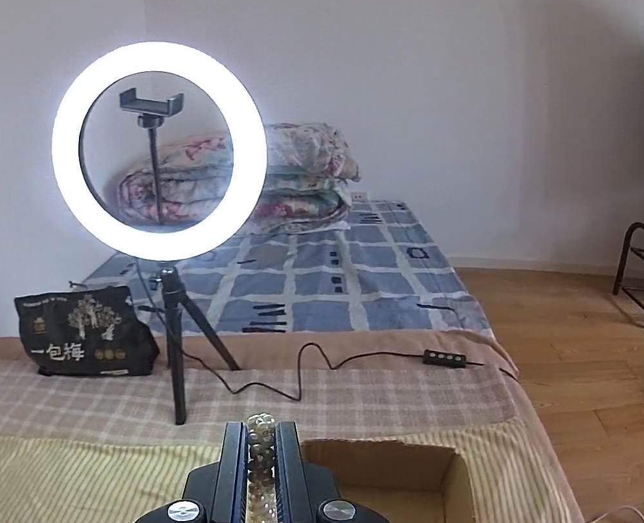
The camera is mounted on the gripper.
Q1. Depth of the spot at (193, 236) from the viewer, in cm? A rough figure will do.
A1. 44 cm

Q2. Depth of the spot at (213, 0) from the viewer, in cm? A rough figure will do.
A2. 136 cm

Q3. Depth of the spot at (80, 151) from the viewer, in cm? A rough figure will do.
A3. 40 cm

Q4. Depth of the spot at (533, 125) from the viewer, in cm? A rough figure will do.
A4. 151 cm

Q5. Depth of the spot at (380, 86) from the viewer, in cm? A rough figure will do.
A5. 150 cm

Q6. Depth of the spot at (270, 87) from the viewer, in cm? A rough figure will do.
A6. 151 cm

